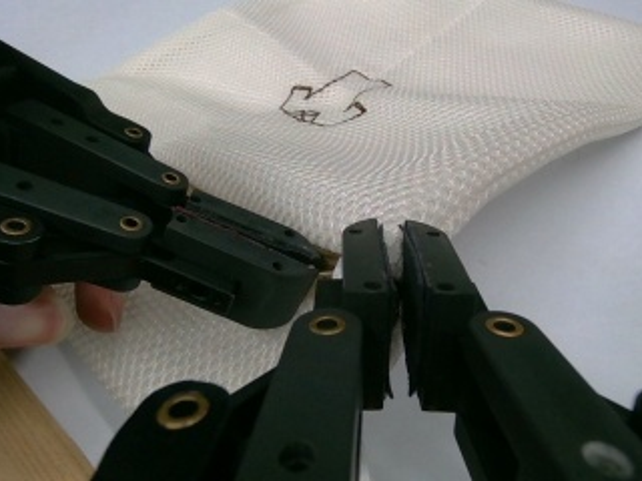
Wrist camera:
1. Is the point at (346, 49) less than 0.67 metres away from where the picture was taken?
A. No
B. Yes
B
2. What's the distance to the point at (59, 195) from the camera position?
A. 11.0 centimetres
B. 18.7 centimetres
A
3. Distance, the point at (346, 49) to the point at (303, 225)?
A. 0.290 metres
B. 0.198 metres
B
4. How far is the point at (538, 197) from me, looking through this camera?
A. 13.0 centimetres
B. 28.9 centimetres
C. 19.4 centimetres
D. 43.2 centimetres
C
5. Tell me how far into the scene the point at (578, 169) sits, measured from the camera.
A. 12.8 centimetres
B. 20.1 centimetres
B
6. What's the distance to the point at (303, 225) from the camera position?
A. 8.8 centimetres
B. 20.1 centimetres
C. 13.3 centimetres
C
